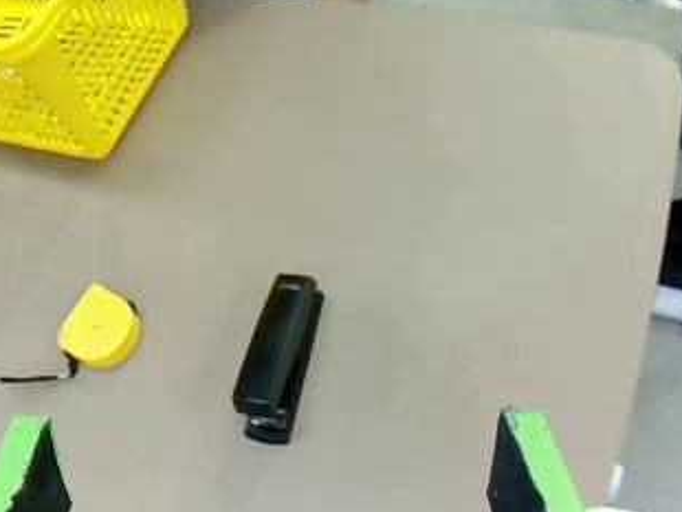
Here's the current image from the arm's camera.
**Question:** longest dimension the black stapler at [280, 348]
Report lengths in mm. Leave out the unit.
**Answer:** 119

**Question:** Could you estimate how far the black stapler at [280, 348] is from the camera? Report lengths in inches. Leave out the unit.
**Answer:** 21.0

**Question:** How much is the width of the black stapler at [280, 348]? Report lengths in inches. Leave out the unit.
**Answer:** 1.6

